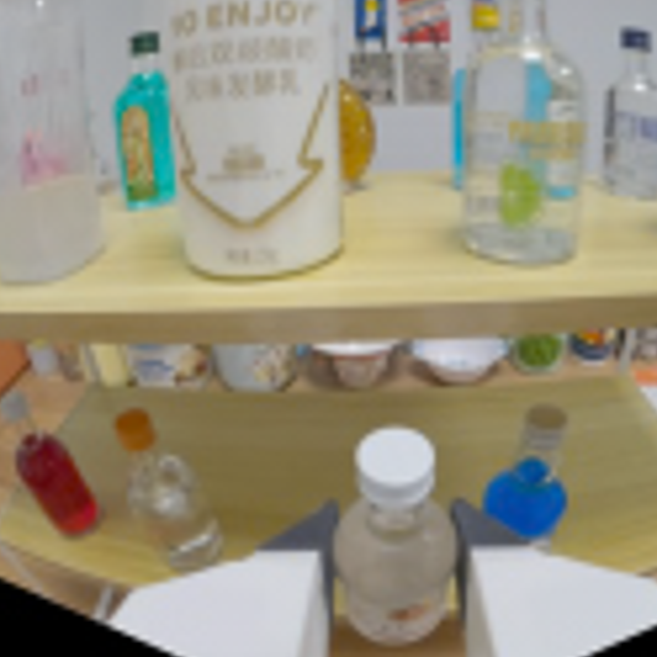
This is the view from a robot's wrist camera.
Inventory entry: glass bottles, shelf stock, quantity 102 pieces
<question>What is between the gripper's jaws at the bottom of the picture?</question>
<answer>It is a small clear bottle with a white cap.</answer>
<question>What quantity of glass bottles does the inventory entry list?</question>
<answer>102 pieces</answer>
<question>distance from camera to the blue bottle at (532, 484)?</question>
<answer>18.1 cm.</answer>
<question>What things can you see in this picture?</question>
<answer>There are assorted bottles on two wooden-looking shelf levels, some bowls in the background, and a gripper holding a bottle.</answer>
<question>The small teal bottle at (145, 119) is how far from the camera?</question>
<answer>21.5 cm.</answer>
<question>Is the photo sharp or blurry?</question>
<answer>The photo is fairly blurry and low in detail, though the scene is brightly lit.</answer>
